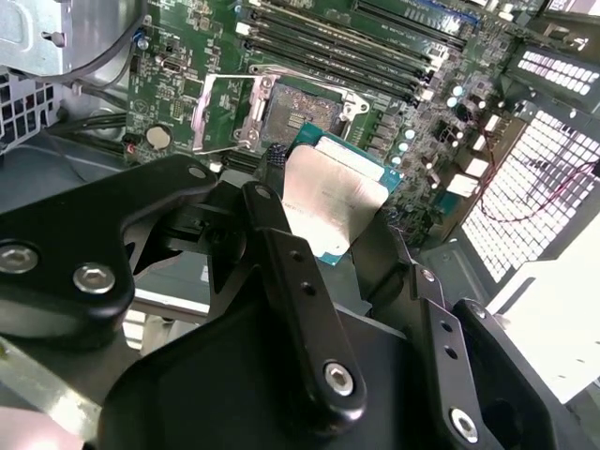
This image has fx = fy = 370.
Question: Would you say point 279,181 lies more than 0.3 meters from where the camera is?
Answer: no

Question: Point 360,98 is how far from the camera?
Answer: 0.306 meters

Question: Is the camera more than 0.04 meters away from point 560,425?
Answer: yes

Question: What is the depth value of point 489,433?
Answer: 0.068 meters

